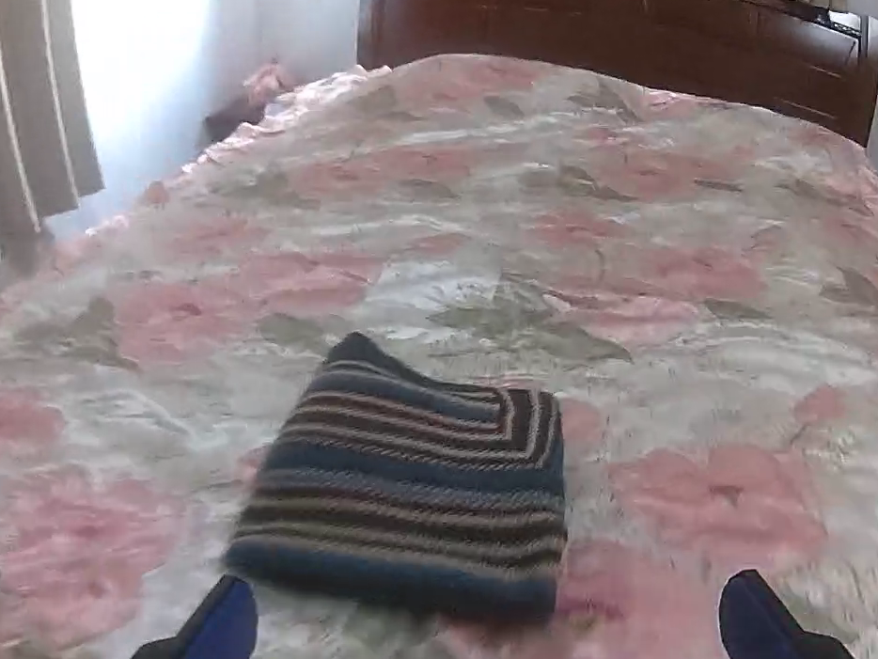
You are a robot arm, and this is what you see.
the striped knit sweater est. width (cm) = 25.3
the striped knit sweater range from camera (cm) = 44.5
